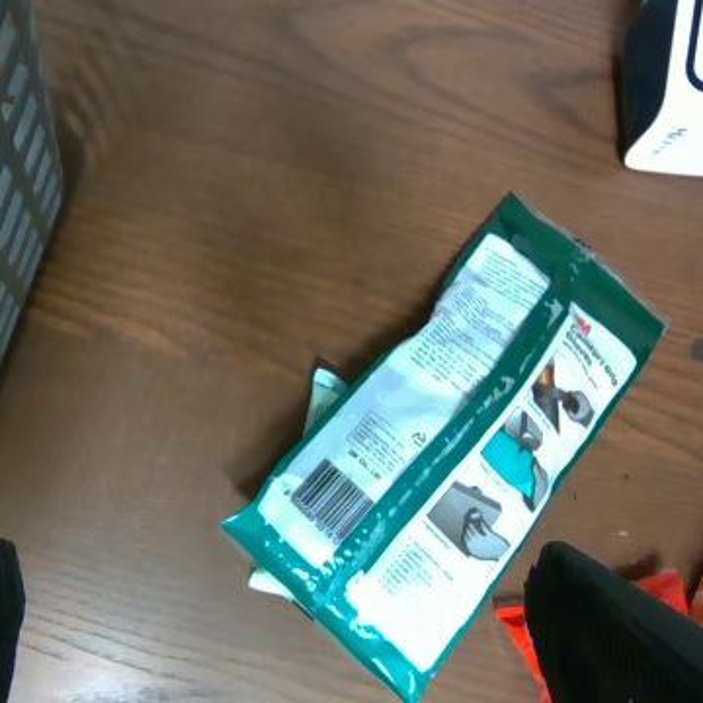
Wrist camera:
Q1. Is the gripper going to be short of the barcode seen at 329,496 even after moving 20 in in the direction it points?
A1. No

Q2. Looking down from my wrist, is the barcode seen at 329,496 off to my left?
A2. No

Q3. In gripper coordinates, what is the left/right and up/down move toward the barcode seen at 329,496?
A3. 1.2 in to the right, 5.7 in down

